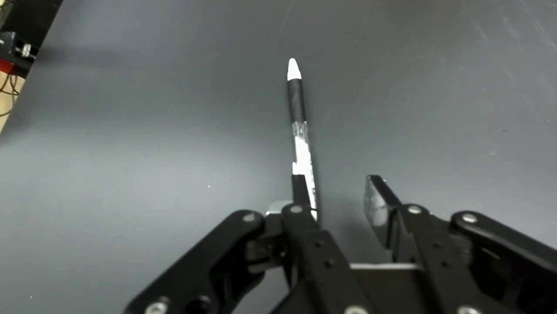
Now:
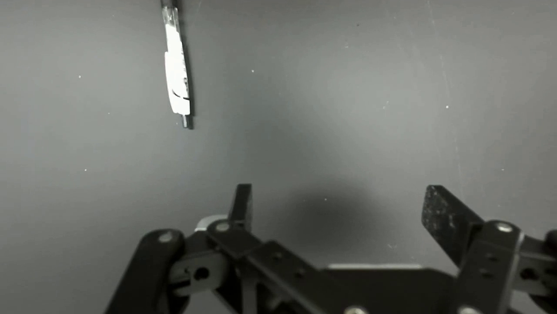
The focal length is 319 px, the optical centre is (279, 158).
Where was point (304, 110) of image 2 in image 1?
hidden
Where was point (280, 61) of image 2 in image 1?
[415, 170]
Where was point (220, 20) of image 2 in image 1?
[349, 131]
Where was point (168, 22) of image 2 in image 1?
[297, 135]
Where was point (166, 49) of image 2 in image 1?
[294, 160]
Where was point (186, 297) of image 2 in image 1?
on the gripper
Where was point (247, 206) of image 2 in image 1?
on the gripper
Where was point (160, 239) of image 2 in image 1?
on the gripper
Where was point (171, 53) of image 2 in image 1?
[299, 164]
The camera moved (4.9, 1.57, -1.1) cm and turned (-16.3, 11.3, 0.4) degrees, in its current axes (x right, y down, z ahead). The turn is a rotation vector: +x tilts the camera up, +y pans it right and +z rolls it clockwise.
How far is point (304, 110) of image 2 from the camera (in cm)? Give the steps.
Same point in image 1: hidden, so can't triangulate
Depth by eye ≈ 24.1 cm
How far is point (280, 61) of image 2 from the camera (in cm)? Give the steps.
Same point in image 1: (415, 170)
Lens distortion: small
With the camera's turn undone = (415, 170) rotated by (16.3, -11.3, -0.4) degrees = (348, 79)
Shift in x = 348 - 280 = 68 px
Pixels from centre = 348 - 279 = 69 px
Depth = (focal length · move right - pixels from centre · move ahead) / shift = (319 · 4.9 - 69 · (-1.1)) / 68 = (1563.1 - (-75.9)) / 68 = 1639 / 68 = 24.1 cm
